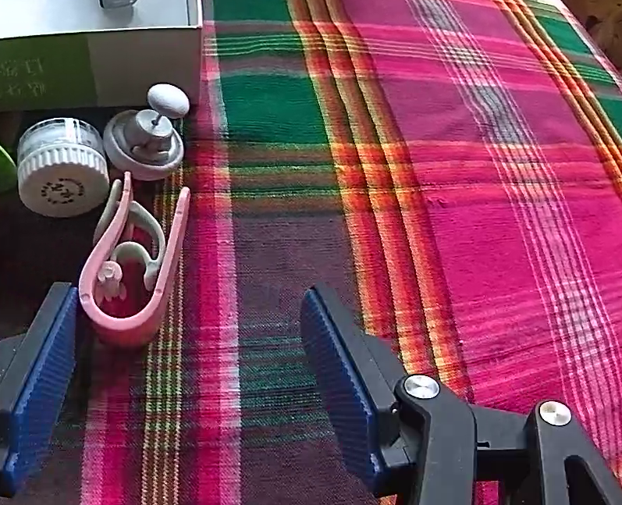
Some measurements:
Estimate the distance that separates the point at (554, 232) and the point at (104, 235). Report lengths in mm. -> 161 millimeters
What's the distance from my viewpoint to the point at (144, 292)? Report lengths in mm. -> 123 millimeters
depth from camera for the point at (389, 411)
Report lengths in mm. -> 80 millimeters
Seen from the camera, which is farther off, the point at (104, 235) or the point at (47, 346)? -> The point at (104, 235)
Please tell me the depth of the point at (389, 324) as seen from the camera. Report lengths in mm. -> 141 millimeters
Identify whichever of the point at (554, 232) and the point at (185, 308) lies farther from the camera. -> The point at (554, 232)
